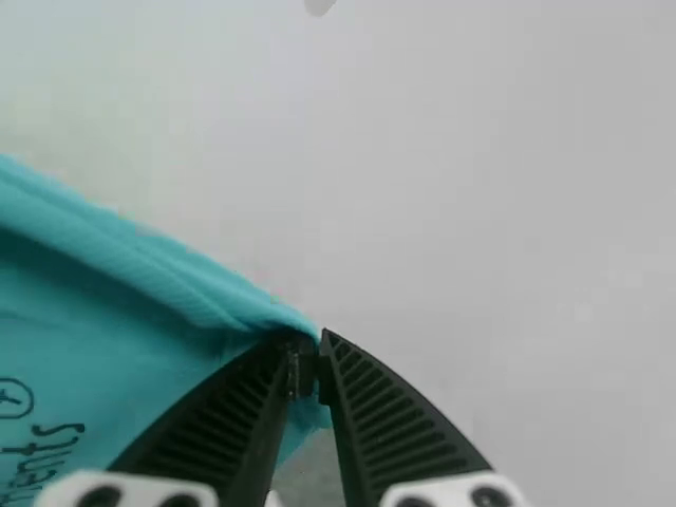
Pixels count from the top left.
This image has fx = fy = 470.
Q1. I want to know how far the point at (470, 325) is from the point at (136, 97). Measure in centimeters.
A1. 49.2 centimeters

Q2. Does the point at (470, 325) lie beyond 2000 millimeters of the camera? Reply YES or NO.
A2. NO

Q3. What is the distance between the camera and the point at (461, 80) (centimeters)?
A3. 47.9 centimeters

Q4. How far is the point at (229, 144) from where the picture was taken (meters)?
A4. 0.498 meters

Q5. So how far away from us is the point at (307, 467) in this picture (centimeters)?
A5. 50.5 centimeters

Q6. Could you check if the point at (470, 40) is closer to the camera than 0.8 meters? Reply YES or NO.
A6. YES

